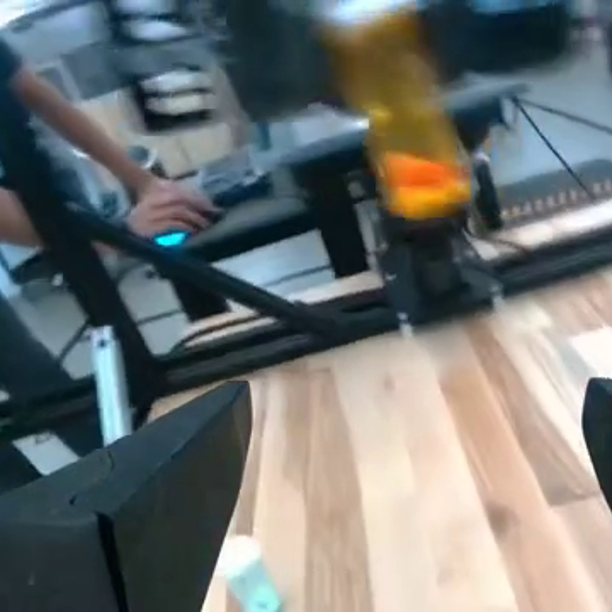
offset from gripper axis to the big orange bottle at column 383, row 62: 7 millimeters left, then 66 millimeters up
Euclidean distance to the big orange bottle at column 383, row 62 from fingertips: 99 millimeters
